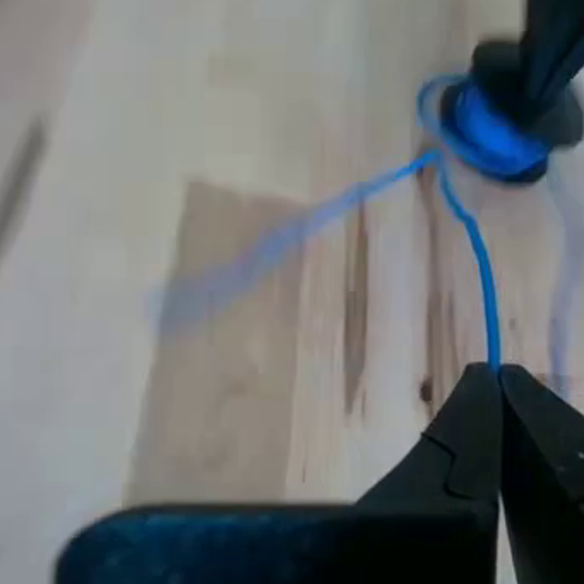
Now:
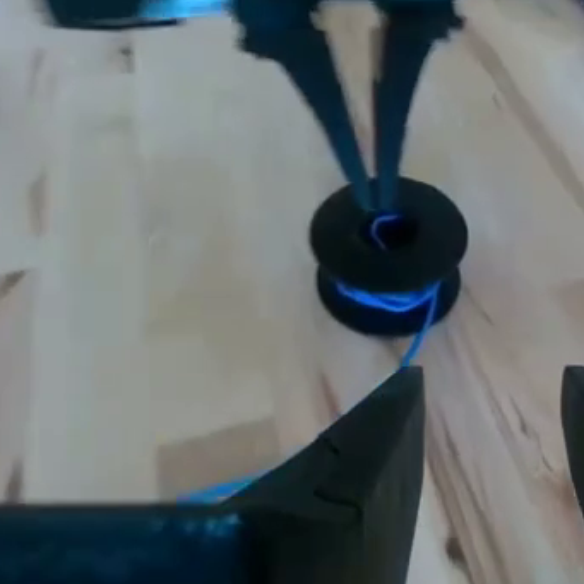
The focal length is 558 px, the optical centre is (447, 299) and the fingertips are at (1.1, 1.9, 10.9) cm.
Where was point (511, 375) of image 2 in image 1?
[516, 278]
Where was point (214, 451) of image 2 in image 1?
[245, 214]
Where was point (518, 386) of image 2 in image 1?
[518, 289]
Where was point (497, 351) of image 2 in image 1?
[511, 254]
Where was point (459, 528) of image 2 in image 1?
[436, 373]
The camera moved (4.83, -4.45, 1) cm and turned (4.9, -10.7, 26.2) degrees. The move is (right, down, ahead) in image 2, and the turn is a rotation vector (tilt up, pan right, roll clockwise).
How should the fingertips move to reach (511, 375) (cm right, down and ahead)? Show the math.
Same point in image 1: (516, 278)
Lens distortion: small
Without the rotation = (516, 278) rotated by (-4.9, 10.7, -26.2) degrees = (615, 271)
Parallax in x = 615 - 511 = 104 px
Pixels from centre = 615 - 447 = 168 px
Depth = (focal length * move right - pixels from centre * move ahead) / parallax = (558 * 4.83 - 168 * 1) / 104 = (2695.14 - 168) / 104 = 2527.14 / 104 = 24.3 cm
Right of the camera = (x - centre x) * depth / focal length = (511 - 447) * 24.3 / 558 = 2.8 cm
Down from the camera = (y - centre y) * depth / focal length = (375 - 299) * 24.3 / 558 = 3.3 cm
From the fingertips = (right, down, depth) - fingertips = (2.8, 3.3, 24.3) - (1.1, 1.9, 10.9) = (1.7, 1.4, 13.4) cm
Between the fingers? no
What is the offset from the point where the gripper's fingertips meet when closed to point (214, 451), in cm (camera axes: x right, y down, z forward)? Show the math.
Same point in image 1: (245, 214)
Lens distortion: small
Without the rotation = (245, 214) rotated by (-4.9, 10.7, -26.2) degrees = (349, 334)
Parallax in x = 349 - 214 = 135 px
Pixels from centre = 349 - 447 = -98 px
Depth = (focal length * move right - pixels from centre * move ahead) / parallax = (558 * 4.83 - (-98) * 1) / 135 = (2695.14 - (-98)) / 135 = 2793.14 / 135 = 20.7 cm
Right of the camera = (x - centre x) * depth / focal length = (214 - 447) * 20.7 / 558 = -8.6 cm
Down from the camera = (y - centre y) * depth / focal length = (451 - 299) * 20.7 / 558 = 5.6 cm
From the fingertips = (right, down, depth) - fingertips = (-8.6, 5.6, 20.7) - (1.1, 1.9, 10.9) = (-9.7, 3.7, 9.8) cm
Between the fingers? no
